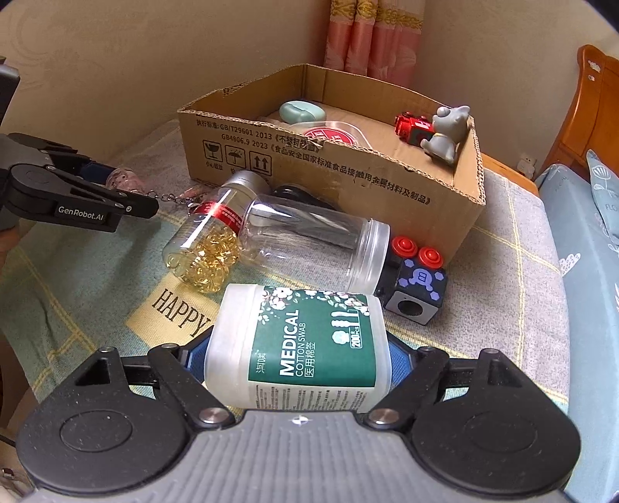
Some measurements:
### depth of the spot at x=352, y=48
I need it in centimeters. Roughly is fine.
Approximately 56 cm.

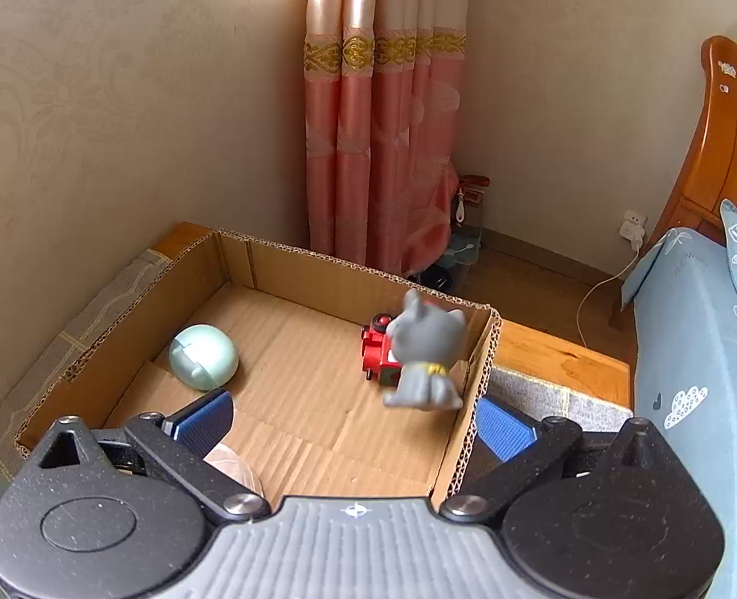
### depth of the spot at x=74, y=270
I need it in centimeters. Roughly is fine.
Approximately 31 cm.

